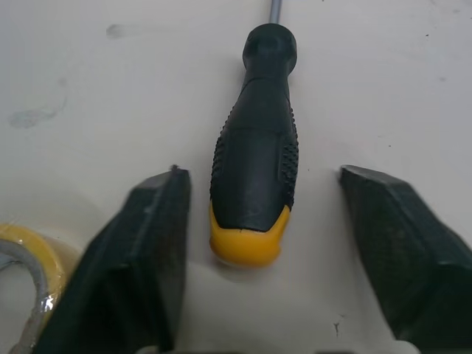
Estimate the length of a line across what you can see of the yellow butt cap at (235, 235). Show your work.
Actual span ≈ 1.9 cm
Edges: (210, 235), (281, 237)
Apparent span = √((281 − 210)² + (237 − 235)²) = 71 px
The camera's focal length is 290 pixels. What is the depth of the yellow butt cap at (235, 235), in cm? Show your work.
Depth = focal length × actual span ÷ apparent span = 290 × 1.9 ÷ 71 = 7.8 cm
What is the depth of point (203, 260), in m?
0.088
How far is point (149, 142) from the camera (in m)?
0.105
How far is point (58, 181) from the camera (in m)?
0.099
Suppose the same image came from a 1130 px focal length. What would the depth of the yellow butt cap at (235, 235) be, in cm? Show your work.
Depth = focal length × actual span ÷ apparent span = 1130 × 1.9 ÷ 71 = 30.2 cm
